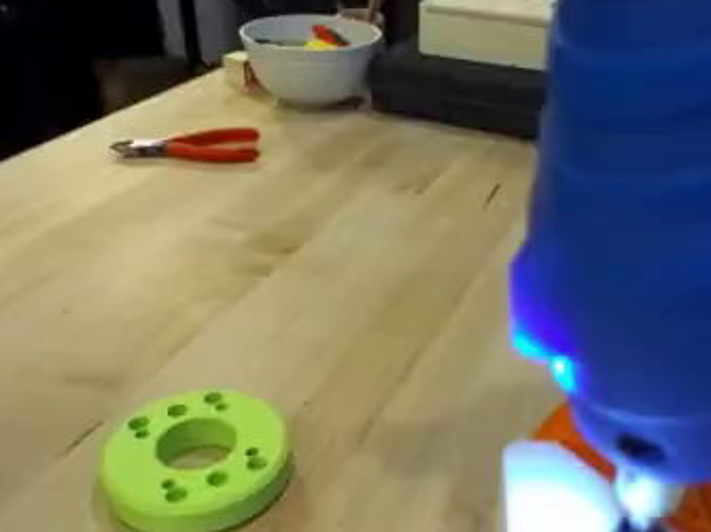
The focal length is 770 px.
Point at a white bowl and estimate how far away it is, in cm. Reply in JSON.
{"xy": [310, 54], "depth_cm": 78.7}
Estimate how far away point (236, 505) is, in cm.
35.1
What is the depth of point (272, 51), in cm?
79.2
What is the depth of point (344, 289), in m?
0.54
